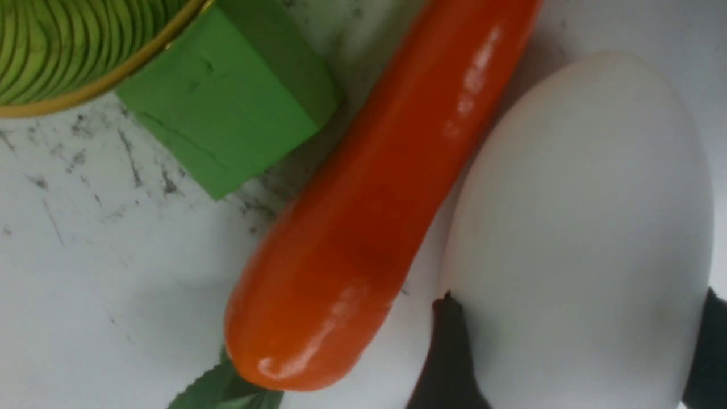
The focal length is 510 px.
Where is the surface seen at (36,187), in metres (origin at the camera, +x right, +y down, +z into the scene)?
(-0.116, -0.009, 0.178)

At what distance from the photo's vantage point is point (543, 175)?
0.114 metres

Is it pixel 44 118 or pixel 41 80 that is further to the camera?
pixel 44 118

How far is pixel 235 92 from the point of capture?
0.114 meters

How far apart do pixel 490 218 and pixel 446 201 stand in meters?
0.033

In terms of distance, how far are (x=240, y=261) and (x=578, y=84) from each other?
116 millimetres

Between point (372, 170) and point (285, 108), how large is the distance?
2.9 centimetres

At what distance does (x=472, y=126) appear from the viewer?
131 mm

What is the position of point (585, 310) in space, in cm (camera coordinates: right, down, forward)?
(4.4, 2.0, 10.9)

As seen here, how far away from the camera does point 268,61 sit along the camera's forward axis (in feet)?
0.368

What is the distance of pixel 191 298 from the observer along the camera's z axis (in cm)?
18.2

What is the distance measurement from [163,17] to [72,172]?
82 millimetres

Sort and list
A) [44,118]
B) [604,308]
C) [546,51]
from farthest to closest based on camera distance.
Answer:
1. [44,118]
2. [546,51]
3. [604,308]

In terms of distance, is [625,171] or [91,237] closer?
[625,171]

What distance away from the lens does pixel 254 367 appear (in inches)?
5.43

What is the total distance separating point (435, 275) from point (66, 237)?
0.130 m

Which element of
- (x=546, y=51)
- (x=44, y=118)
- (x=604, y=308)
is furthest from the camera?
(x=44, y=118)

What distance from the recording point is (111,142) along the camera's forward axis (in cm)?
16.6

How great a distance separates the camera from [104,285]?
0.187 m

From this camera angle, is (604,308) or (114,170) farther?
(114,170)

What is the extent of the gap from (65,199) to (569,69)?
164 millimetres

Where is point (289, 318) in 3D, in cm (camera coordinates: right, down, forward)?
(-2.2, 2.8, 13.6)

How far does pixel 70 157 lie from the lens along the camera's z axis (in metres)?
0.171
